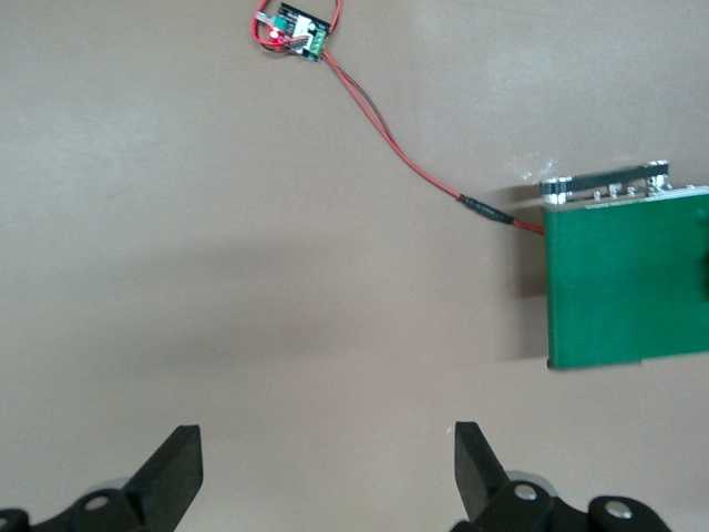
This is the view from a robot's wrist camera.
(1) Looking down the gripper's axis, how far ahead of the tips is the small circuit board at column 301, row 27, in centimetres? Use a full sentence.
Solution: The small circuit board at column 301, row 27 lies ahead of the gripper tips, along the gripper axis, by 24.7 cm.
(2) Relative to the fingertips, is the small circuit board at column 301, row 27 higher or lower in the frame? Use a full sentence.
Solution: The small circuit board at column 301, row 27 is higher in the frame.
